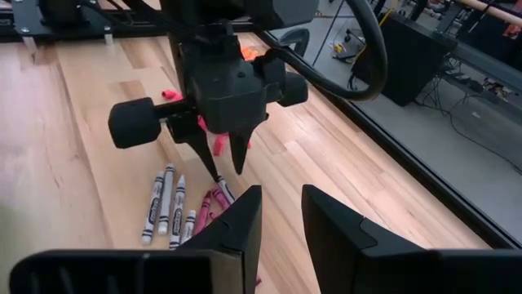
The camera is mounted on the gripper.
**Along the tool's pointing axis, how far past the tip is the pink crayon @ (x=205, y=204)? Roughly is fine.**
14 cm

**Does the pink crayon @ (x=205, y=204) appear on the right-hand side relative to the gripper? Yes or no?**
no

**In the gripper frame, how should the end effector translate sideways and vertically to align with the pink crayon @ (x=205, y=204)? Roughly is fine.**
left 7 cm, then down 9 cm

